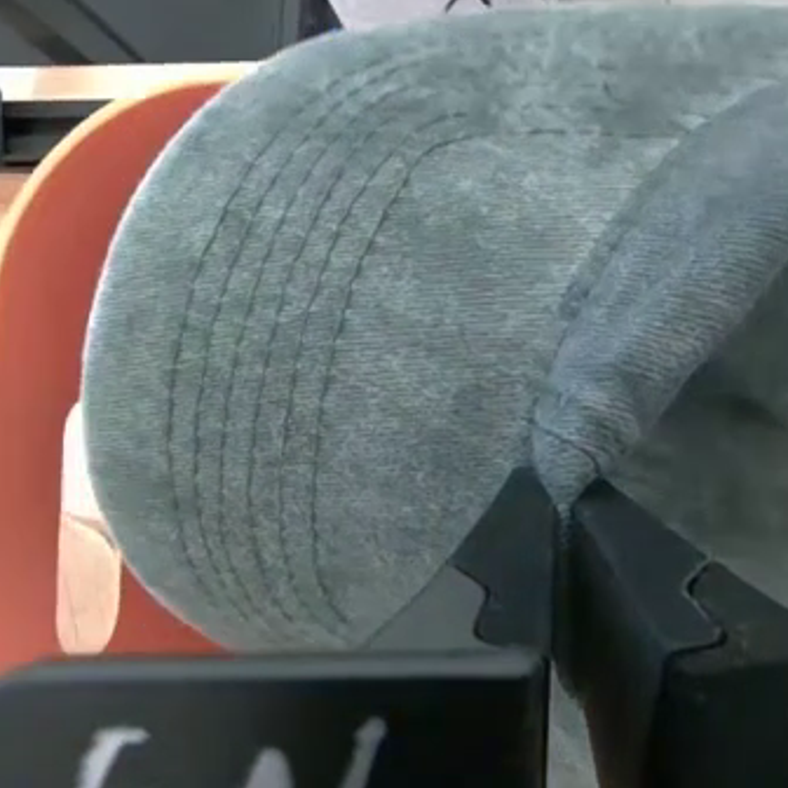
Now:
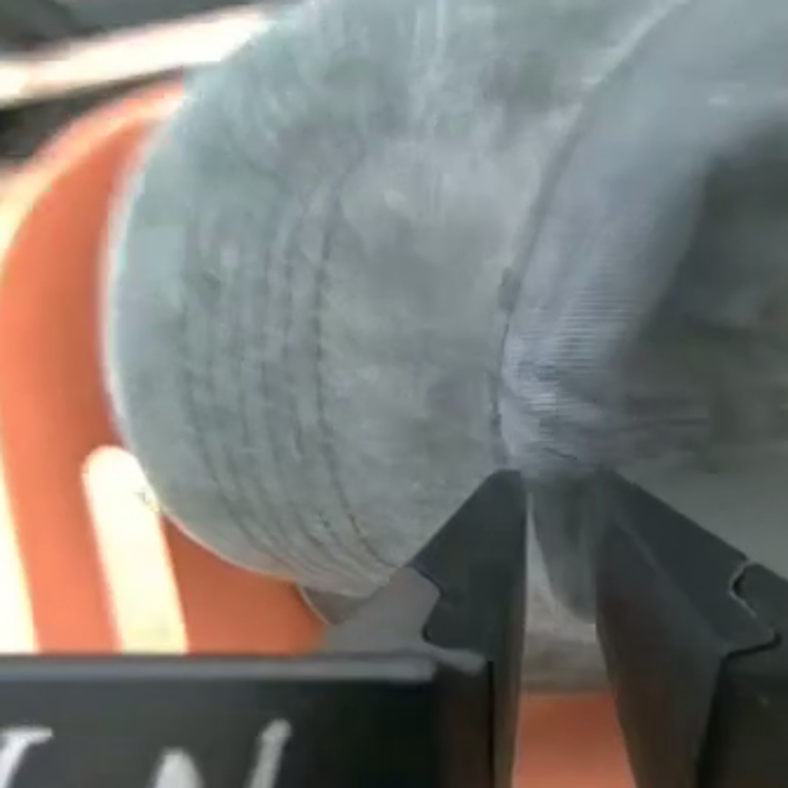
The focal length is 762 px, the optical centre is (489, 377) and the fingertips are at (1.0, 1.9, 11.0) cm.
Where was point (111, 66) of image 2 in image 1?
[145, 81]
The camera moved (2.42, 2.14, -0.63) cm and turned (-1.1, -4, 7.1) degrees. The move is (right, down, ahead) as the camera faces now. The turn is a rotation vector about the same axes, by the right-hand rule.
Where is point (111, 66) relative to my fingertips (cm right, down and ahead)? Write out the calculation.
Same point in image 1: (145, 81)
Lens distortion: small
With the camera's turn undone = (145, 81) rotated by (1.1, 4, -7.1) degrees = (171, 114)
Shift in x = 171 - 111 = 60 px
Pixels from centre = 171 - 489 = -318 px
Depth = (focal length * move right - pixels from centre * move ahead) / shift = (762 * 2.42 - (-318) * (-0.63)) / 60 = (1844.04 - 200.34) / 60 = 1643.7 / 60 = 27.4 cm
Right of the camera ≈ -13.8 cm
Down from the camera ≈ -11.3 cm
From the fingertips = (right, down, depth) - fingertips = (-13.8, -11.3, 27.4) - (1.0, 1.9, 11.0) = (-14.8, -13.2, 16.4) cm
Is that point where the fingertips would close? no
